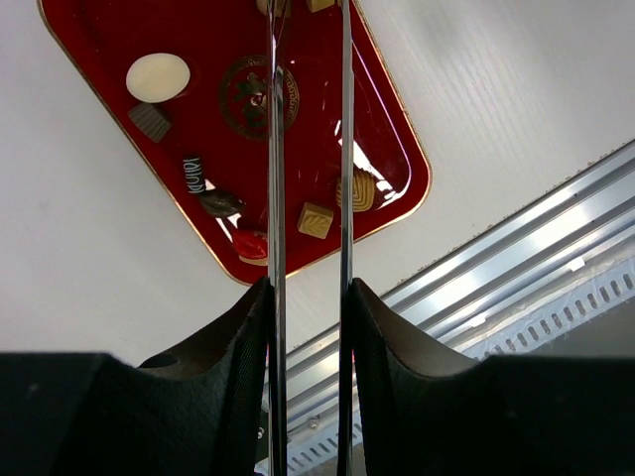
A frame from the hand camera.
Q1. left or right of the jaws: the red tray at pixel column 219, row 35
Return JSON.
A1. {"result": "left"}

Q2. Quick one: depth of the tan square at pixel column 316, row 218? Use metres. Return JSON.
A2. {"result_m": 0.285}

Q3. How far is it, along the gripper's heading, from the fingertips to the red tray at pixel column 219, row 35? Use metres. Return JSON.
A3. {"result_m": 0.178}

